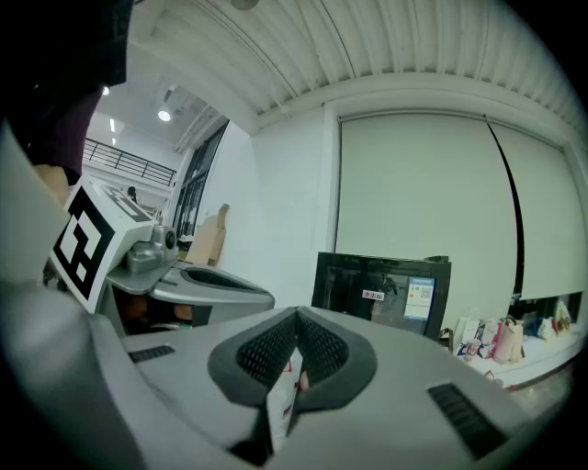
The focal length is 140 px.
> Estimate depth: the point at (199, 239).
1.77 m
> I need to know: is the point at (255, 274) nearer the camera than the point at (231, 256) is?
Yes
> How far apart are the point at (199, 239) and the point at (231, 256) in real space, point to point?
0.77 m
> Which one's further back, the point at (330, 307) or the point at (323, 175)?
The point at (323, 175)
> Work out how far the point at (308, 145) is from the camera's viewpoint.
1.22 m
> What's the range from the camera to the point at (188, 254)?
1.76 m
